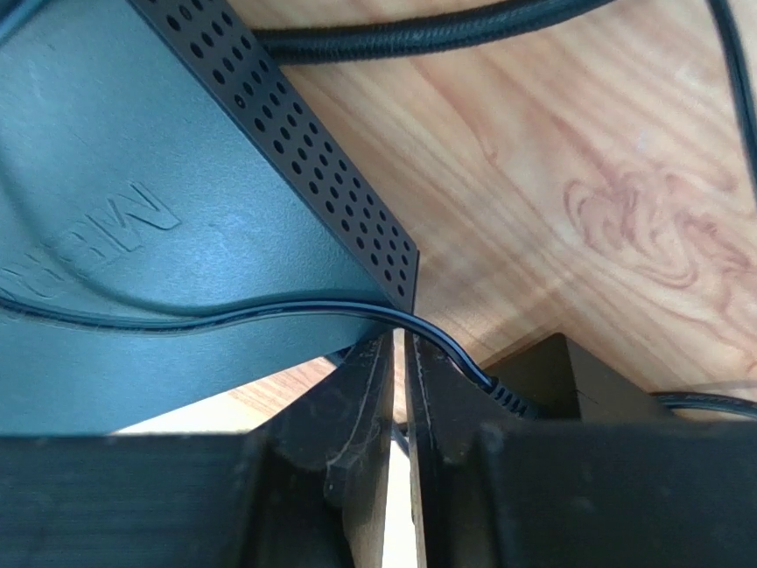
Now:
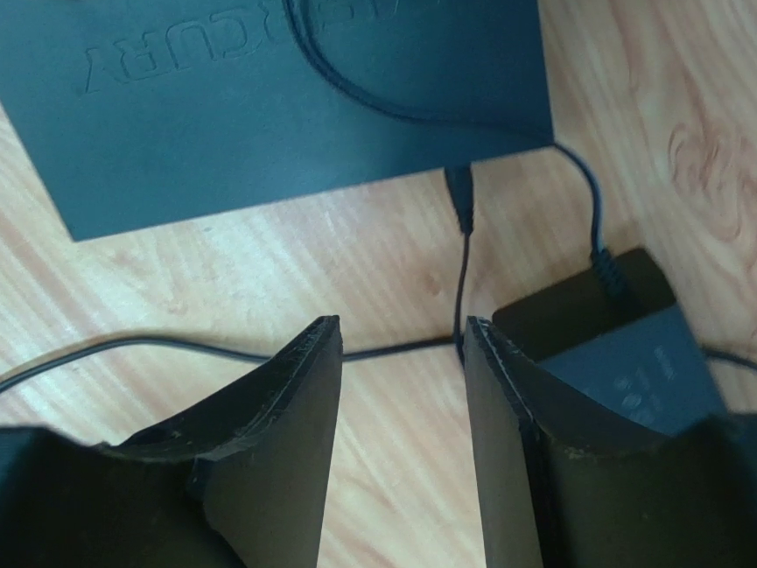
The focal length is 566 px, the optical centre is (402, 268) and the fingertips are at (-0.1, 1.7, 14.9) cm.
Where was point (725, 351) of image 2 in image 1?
[719, 392]
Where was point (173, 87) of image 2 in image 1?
out of view
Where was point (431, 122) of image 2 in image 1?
[234, 320]
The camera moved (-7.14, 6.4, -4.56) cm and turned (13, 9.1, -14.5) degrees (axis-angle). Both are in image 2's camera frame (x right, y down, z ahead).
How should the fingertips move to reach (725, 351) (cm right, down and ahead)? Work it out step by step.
Match in image 1: (719, 392)
Lens distortion: small
Without the rotation = (719, 392) rotated by (-13, -9.1, 14.5) degrees = (576, 589)
Parallax in y = 589 - 351 = 238 px
Pixels from centre = 589 - 268 = 321 px
Depth = (focal length * move down - pixels from centre * move ahead) / parallax = (566 * 6.4 - 321 * (-4.56)) / 238 = (3622.4 - (-1463.76)) / 238 = 5086.16 / 238 = 21.4 cm
Right of the camera ~ 12.4 cm
Down from the camera ~ 3.2 cm
Offset = (right, down, depth) - fingertips = (12.4, 3.2, 21.4) - (-0.1, 1.7, 14.9) = (12.5, 1.5, 6.5) cm
Is that point where the fingertips would close? no
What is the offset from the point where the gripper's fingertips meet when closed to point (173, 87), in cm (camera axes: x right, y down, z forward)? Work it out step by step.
Match in image 1: out of view, so can't triangulate
Depth ~ 16.0 cm
Right of the camera = (x - centre x) * depth / focal length = (173 - 402) * 16.0 / 566 = -6.5 cm
Down from the camera = (y - centre y) * depth / focal length = (87 - 268) * 16.0 / 566 = -5.1 cm
Offset = (right, down, depth) - fingertips = (-6.5, -5.1, 16.0) - (-0.1, 1.7, 14.9) = (-6.4, -6.8, 1.1) cm
Is that point where the fingertips would close? no
